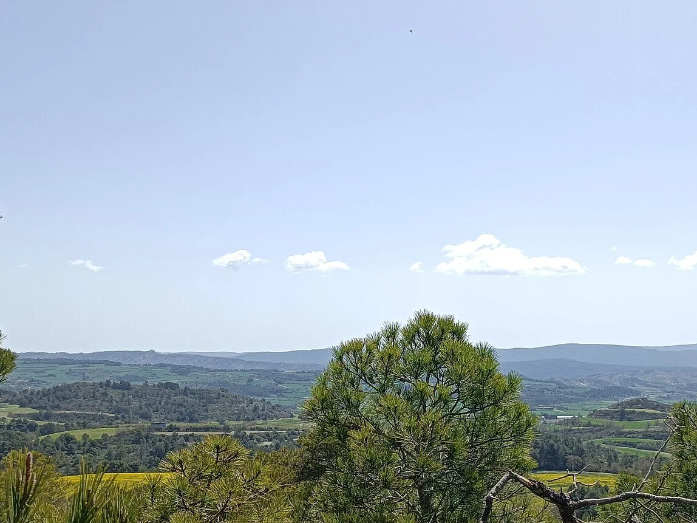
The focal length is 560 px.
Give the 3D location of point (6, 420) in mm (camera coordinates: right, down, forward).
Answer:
(-38058, 18637, 71373)

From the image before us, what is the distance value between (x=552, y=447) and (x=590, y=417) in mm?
32469

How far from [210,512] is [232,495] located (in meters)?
0.27

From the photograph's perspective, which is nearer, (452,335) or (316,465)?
(452,335)

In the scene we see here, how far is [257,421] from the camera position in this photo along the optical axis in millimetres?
79725

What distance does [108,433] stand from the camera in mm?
60338

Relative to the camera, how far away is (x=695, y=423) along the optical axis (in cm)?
689

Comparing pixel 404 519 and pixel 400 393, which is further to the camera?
pixel 400 393

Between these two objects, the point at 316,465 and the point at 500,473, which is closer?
the point at 500,473

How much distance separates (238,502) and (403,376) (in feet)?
7.61

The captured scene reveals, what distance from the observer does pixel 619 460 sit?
1682 cm

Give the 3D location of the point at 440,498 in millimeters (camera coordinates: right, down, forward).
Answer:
(1065, 2682, 6080)

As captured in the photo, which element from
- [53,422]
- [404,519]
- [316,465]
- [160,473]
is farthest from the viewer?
[53,422]

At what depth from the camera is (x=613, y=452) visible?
114 feet

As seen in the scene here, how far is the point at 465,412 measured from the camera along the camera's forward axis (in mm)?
6395

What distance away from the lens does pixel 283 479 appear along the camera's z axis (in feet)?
24.7

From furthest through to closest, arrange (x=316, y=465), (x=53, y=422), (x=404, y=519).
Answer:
(x=53, y=422), (x=316, y=465), (x=404, y=519)

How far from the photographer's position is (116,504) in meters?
1.44

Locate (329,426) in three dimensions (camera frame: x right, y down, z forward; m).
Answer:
(-0.18, 2.04, 6.93)

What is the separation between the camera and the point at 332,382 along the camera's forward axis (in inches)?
275

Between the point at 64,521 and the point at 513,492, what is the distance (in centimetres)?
578

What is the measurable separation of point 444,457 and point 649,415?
210 feet

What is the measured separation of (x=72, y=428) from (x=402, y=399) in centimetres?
6814
